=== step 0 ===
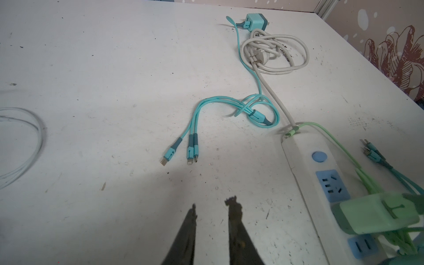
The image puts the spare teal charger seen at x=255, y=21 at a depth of 374 mm.
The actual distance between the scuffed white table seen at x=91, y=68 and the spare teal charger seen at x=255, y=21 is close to 369 mm.
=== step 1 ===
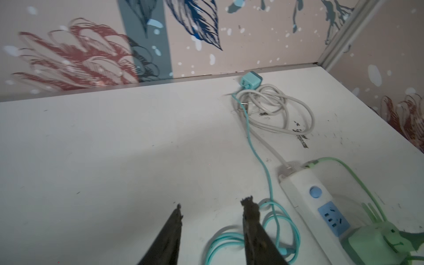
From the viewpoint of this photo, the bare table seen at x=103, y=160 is 240 mm away.
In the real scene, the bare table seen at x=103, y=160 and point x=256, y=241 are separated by 261 mm, point to point.
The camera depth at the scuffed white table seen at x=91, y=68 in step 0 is 238 mm.
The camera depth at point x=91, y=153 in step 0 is 176 mm.
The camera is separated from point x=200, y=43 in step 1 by 379 mm.
